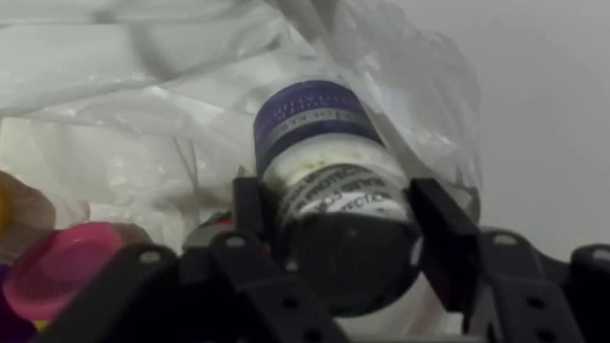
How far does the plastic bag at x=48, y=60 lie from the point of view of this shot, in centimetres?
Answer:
Close to 16.7 cm.
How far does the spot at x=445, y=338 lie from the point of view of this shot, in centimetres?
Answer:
Close to 10.5 cm.
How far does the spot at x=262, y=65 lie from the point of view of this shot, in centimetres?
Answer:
Close to 20.1 cm.
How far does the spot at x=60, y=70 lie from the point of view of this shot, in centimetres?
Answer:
Close to 16.8 cm.
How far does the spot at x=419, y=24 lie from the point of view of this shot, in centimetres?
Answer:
Close to 22.3 cm.
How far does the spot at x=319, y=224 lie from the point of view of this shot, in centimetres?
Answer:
Close to 14.1 cm.
